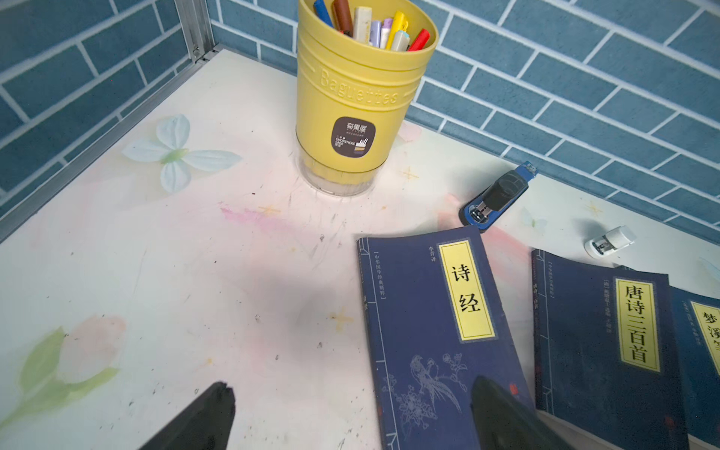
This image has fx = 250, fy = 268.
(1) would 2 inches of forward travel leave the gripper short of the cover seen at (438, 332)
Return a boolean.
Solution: True
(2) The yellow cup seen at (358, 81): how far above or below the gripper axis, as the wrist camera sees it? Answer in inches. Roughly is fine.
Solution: Up by 4 inches
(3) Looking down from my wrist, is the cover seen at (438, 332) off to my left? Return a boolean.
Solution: False
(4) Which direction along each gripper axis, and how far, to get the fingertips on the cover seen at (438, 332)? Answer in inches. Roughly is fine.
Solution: Right by 3 inches / down by 4 inches / forward by 4 inches
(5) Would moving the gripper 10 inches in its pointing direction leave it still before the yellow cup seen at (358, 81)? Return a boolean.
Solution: False
